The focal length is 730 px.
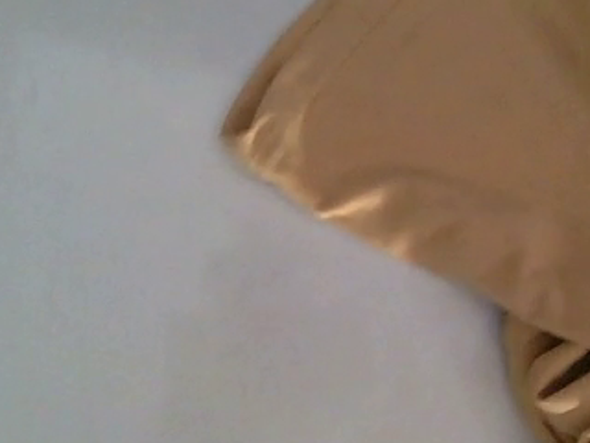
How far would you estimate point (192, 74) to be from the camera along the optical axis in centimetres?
27.9

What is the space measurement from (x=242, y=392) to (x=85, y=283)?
6.8 centimetres

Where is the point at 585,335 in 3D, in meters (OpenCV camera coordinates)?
(0.115, 0.045, 0.273)

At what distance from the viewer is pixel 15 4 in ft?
0.909

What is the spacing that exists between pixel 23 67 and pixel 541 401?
229mm

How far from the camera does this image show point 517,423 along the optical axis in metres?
0.274

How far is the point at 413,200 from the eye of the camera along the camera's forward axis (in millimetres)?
279

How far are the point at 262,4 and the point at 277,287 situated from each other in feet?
0.351

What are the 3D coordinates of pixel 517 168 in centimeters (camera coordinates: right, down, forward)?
(8.9, -2.1, 28.3)

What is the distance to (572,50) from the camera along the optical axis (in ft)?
0.945

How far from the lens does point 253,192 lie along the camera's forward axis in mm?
276

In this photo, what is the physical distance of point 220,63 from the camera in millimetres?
279

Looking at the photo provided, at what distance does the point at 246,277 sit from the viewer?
274 mm

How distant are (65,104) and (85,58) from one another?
18 millimetres

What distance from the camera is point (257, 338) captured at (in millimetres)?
272

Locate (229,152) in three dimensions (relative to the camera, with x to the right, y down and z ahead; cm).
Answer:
(-2.3, -2.5, 27.7)

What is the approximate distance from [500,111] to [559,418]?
12.4 cm

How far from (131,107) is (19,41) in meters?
0.045
